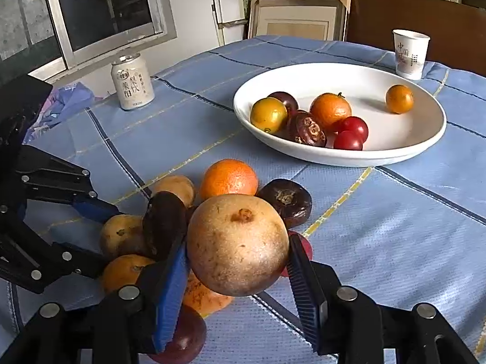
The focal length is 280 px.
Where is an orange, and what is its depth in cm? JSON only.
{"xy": [228, 176], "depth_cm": 20.4}
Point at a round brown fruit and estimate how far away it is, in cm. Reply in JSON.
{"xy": [236, 243], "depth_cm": 10.0}
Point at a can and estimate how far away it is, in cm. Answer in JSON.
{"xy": [129, 71], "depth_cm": 40.9}
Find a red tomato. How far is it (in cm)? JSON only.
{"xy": [348, 140], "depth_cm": 23.6}
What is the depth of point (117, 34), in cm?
124.5
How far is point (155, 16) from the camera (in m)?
1.332
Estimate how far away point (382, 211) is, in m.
0.204
